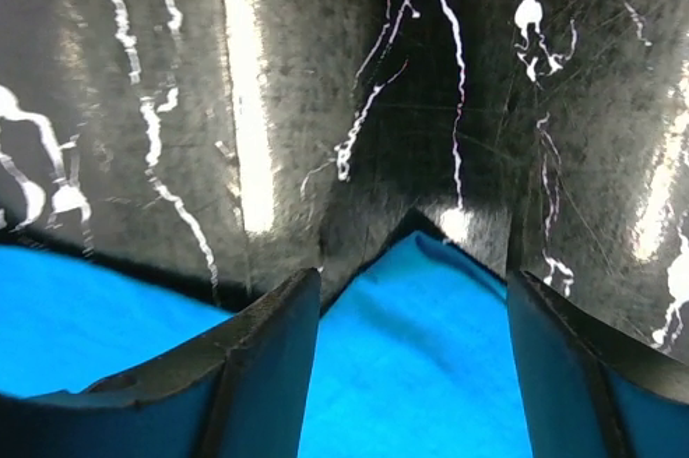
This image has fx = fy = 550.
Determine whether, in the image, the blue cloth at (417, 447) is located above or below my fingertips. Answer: below
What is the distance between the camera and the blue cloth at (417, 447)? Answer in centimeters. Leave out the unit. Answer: 19
